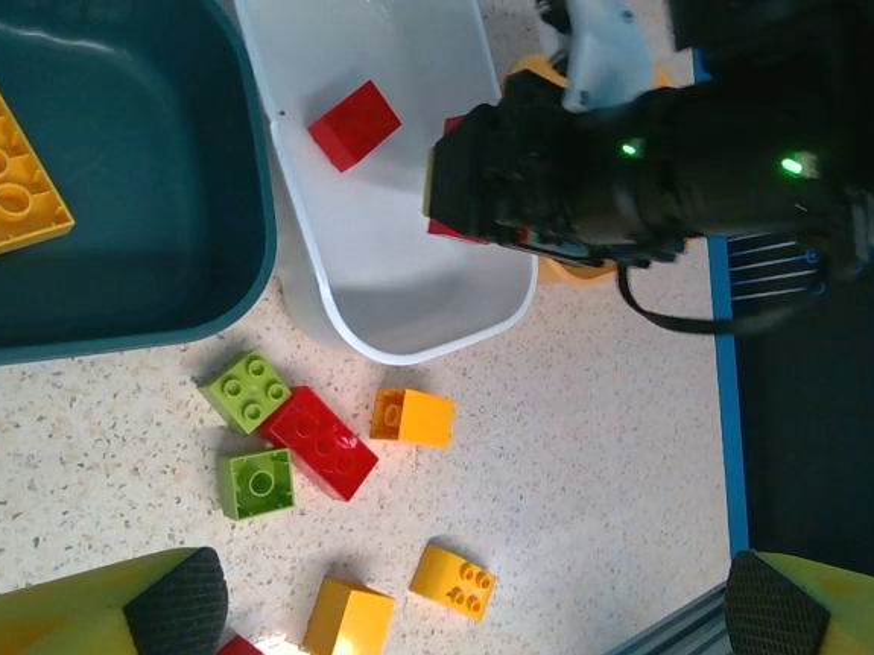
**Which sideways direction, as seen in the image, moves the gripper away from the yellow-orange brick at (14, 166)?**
Right.

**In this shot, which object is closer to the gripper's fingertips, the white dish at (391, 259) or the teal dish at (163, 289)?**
The teal dish.

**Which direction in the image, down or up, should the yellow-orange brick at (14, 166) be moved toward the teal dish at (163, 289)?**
Down.

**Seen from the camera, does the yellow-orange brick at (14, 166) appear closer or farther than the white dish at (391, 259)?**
Closer.

